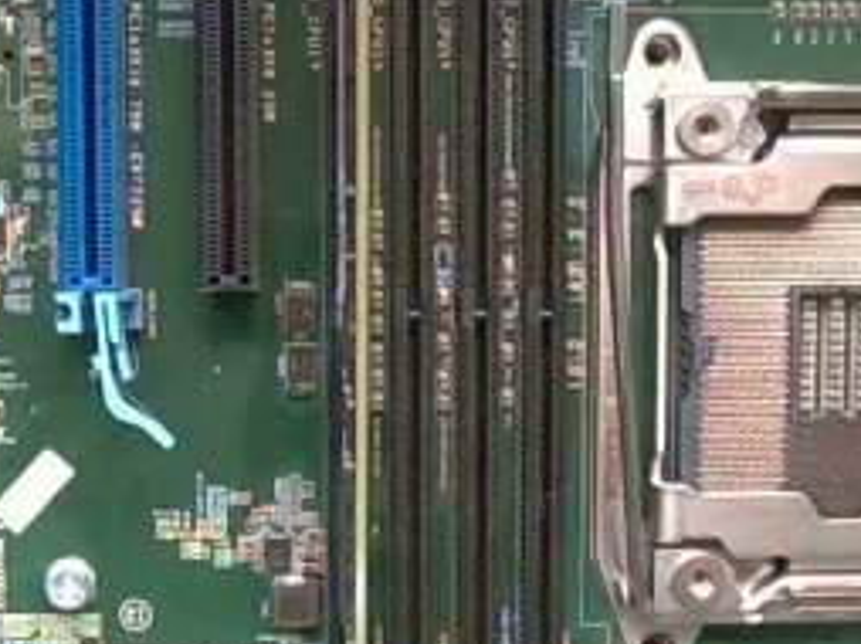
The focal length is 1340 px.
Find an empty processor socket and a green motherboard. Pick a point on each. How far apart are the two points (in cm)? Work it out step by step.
Empty processor socket: at (838, 323), depth ≈ 20.9 cm
Green motherboard: at (25, 547), depth ≈ 21.0 cm
Difference in the image plane ≈ 13.3 cm
Depth difference = 21.0 - 20.9 = 0.1 cm
Total distance = sqrt(difference in the image plane^2 + depth difference^2) = sqrt(13.3^2 + 0.1^2) = 13.3 cm
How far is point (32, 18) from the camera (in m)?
0.21
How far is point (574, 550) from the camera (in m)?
0.21
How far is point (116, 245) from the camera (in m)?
0.20
